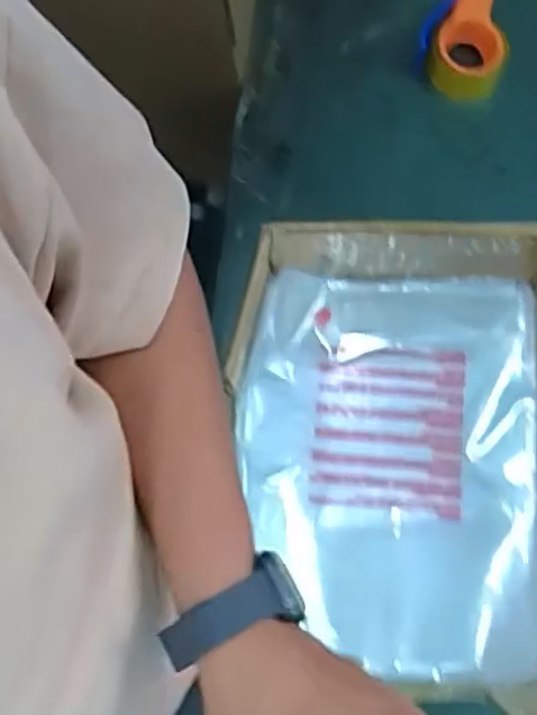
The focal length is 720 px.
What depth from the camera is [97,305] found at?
14.72 inches

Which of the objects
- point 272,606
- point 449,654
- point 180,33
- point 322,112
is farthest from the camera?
point 322,112

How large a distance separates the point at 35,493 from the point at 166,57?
696 millimetres

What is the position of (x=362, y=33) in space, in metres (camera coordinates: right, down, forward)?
(0.124, -0.425, 0.908)

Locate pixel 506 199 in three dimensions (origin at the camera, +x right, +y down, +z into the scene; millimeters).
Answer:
(286, -191, 827)

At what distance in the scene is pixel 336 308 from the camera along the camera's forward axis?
0.768 metres

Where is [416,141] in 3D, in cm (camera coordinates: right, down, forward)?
(18.4, -26.8, 86.0)

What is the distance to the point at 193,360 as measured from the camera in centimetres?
39.9

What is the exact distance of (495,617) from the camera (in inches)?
27.18

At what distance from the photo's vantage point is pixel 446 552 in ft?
2.353

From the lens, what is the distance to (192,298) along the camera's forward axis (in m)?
0.415

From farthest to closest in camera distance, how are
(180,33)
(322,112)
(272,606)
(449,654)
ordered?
(322,112) → (180,33) → (449,654) → (272,606)

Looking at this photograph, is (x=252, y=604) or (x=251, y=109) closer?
(x=252, y=604)

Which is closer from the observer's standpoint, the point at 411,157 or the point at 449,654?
the point at 449,654

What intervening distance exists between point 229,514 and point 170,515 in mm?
30

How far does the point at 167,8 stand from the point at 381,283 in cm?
36.9

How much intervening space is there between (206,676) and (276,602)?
0.047 m

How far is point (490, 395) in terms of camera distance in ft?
2.425

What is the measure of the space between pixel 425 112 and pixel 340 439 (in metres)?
0.425

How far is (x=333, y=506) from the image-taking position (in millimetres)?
739

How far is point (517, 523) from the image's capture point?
2.320 feet

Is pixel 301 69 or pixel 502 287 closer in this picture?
pixel 502 287

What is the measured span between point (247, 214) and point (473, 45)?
1.142ft
